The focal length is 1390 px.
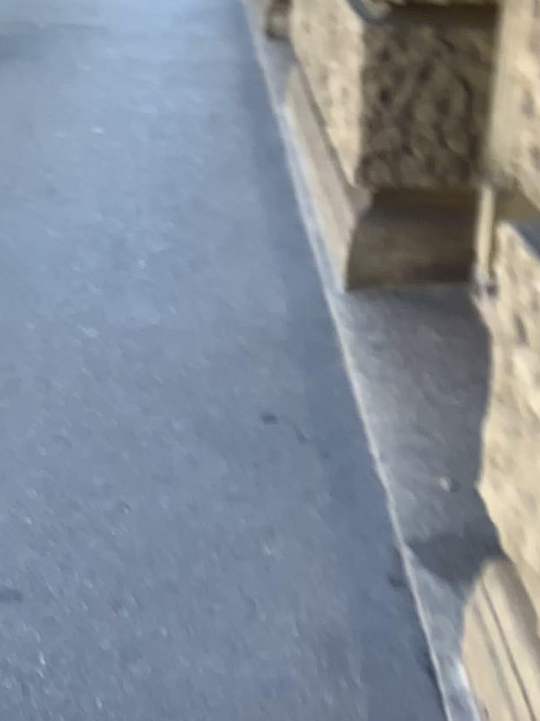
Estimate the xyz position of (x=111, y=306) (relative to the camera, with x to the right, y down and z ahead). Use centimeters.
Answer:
(-43, -14, 373)

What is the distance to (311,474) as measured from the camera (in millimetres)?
2910

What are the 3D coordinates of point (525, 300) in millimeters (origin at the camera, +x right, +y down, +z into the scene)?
(347, -84, 1923)

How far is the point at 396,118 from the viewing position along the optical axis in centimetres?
371

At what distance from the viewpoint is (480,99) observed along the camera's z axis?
362 centimetres

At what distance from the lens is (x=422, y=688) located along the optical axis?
2281 mm

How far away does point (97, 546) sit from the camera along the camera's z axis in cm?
262

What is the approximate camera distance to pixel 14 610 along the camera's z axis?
2.42 metres

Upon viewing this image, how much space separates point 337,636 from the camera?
2.40 m

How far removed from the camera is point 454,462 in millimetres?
2950

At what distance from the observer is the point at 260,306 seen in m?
3.77
